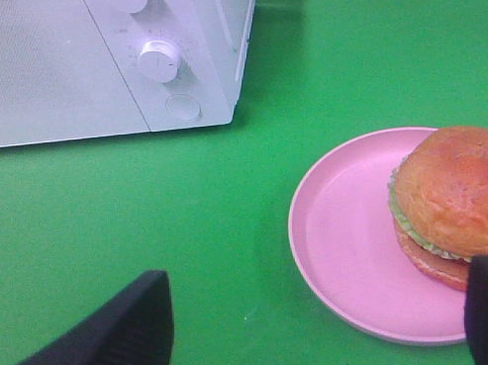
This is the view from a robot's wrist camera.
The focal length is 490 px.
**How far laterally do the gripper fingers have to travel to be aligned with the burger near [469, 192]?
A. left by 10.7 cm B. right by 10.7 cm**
B.

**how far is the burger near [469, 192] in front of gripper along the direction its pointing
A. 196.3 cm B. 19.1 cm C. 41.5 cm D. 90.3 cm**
B.

